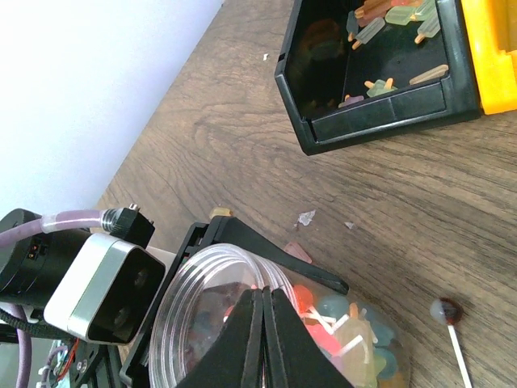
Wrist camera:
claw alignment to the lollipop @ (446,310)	0.094 meters to the right, 0.049 meters down
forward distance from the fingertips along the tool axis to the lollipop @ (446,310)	0.048 meters
